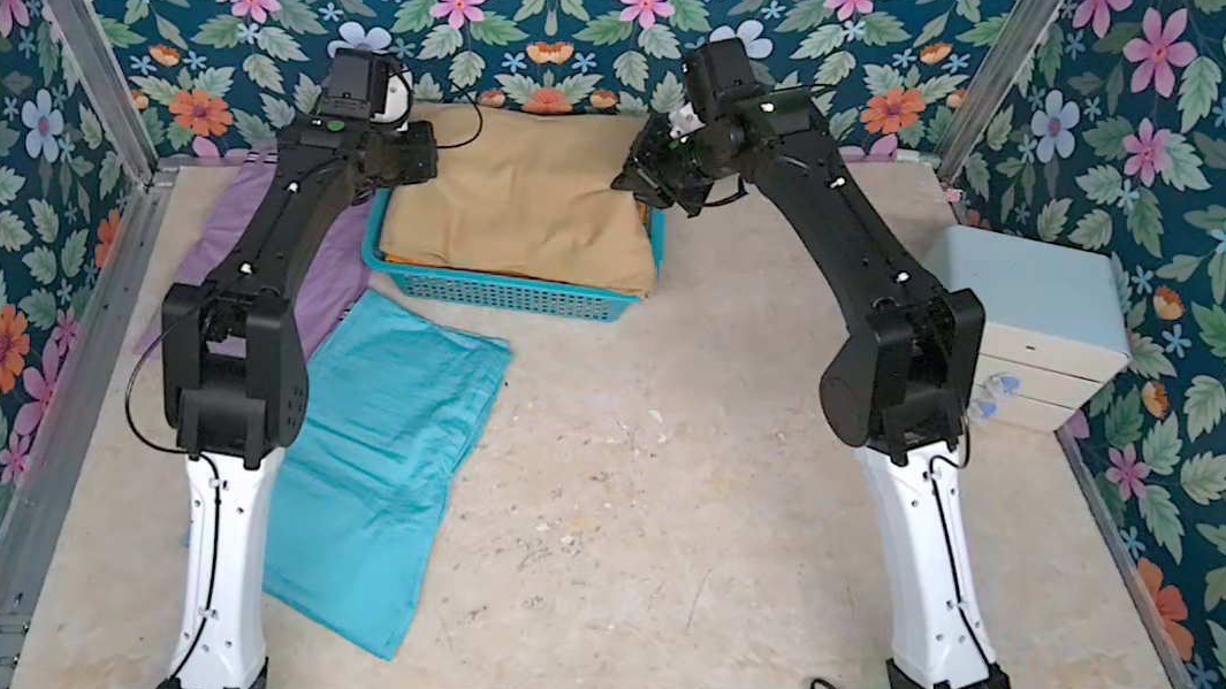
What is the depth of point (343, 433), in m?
0.937
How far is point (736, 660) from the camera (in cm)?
81.0
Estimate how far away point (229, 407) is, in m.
0.622
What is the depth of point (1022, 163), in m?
1.105
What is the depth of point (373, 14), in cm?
108.3
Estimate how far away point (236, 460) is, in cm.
62.9
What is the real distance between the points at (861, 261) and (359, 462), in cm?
55.3
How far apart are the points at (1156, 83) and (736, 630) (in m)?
0.717
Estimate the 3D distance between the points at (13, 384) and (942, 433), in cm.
96.0
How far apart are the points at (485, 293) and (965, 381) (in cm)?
53.6
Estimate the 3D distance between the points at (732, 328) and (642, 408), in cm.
16.8
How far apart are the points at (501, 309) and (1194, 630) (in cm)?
78.6
